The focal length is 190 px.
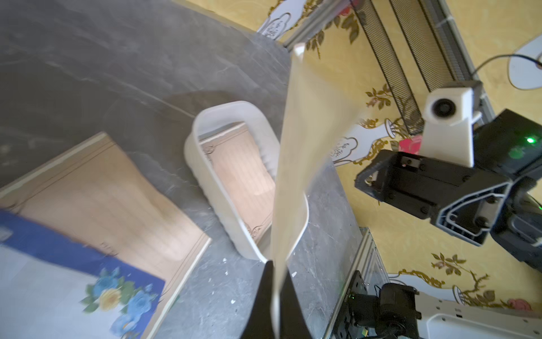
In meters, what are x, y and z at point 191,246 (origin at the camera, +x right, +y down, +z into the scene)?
(-0.110, 0.105, 0.256)

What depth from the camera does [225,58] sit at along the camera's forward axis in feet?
1.421

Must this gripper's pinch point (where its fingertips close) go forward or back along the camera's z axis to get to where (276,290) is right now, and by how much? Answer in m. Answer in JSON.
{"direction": "back", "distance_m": 0.023}

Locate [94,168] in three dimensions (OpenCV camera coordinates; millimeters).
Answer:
(-189, 5, 200)

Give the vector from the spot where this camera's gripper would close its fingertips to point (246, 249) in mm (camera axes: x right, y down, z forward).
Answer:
(-38, 66, 179)

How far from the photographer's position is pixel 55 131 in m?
0.197

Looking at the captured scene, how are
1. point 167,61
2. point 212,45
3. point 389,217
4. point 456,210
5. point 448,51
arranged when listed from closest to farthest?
point 456,210 → point 167,61 → point 212,45 → point 448,51 → point 389,217

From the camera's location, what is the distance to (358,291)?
1.680 ft

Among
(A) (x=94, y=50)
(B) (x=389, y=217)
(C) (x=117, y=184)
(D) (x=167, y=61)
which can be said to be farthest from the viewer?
(B) (x=389, y=217)

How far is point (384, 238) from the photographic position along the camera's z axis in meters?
0.710

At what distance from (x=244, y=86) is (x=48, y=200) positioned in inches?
14.49

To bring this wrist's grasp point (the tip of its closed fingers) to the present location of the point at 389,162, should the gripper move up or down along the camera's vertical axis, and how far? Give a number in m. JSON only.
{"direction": "up", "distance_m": 0.052}

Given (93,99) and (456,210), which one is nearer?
(456,210)

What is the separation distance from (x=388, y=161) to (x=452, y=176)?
5.7 cm

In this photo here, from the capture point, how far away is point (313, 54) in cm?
71.7

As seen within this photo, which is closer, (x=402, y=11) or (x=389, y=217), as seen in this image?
(x=402, y=11)

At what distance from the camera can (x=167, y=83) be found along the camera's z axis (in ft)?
1.008

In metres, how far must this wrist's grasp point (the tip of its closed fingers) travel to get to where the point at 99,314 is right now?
0.196

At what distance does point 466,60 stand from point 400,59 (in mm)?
152

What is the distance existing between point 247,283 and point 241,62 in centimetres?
45.0

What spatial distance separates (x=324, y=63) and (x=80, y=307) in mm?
798

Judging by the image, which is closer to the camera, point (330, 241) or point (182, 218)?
point (182, 218)

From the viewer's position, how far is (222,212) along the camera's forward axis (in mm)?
275

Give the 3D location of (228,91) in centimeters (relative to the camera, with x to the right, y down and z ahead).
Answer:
(-9.5, -14.5, 40.5)

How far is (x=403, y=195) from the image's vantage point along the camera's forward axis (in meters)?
0.221

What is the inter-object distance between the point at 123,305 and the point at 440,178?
34.2 centimetres

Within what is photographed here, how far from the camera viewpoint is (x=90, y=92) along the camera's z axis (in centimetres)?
22.9
